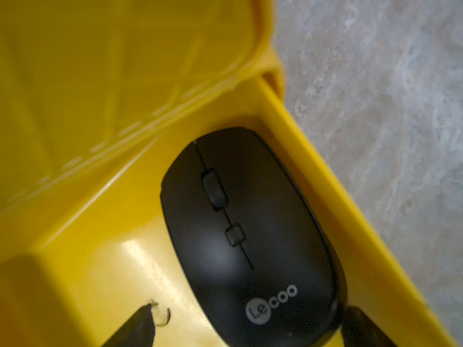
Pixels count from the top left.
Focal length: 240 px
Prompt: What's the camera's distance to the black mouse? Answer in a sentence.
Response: The photo places the black mouse at a depth of 9.5cm.

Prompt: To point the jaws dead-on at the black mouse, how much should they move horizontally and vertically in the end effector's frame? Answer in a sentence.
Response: The end effector points straight at the black mouse after shifting 0.0cm left and 2.2cm up.

